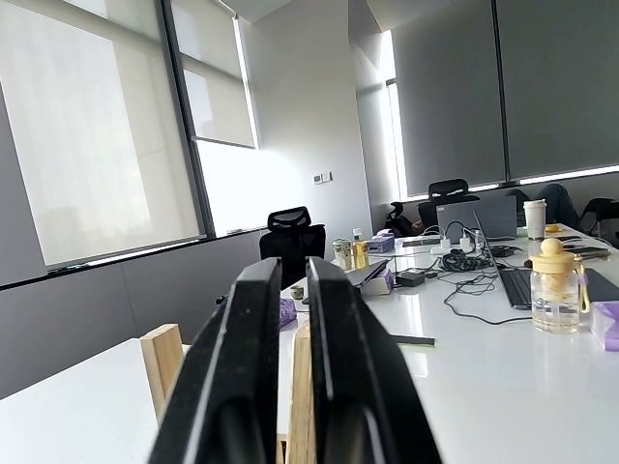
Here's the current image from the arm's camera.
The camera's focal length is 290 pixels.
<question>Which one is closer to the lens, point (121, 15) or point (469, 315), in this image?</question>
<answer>Point (469, 315).</answer>
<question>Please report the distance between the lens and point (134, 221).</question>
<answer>172.1 cm.</answer>
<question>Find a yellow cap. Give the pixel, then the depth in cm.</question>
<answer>(552, 259), 56.5 cm</answer>
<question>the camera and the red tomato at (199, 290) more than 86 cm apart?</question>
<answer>I don't see any red tomato in this image.</answer>
